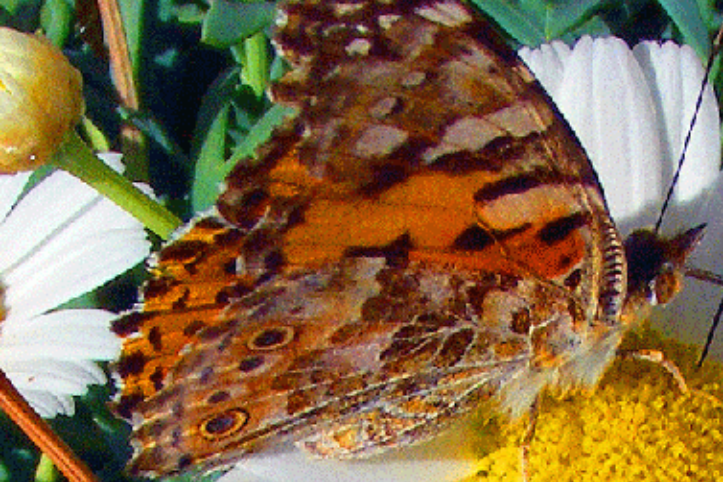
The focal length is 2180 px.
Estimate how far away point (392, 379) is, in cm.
13.6
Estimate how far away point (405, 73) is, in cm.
12.6
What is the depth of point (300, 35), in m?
0.13
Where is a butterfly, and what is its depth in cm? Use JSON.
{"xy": [386, 246], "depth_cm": 13.0}
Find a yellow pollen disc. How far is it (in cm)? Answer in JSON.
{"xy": [631, 475], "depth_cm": 14.5}
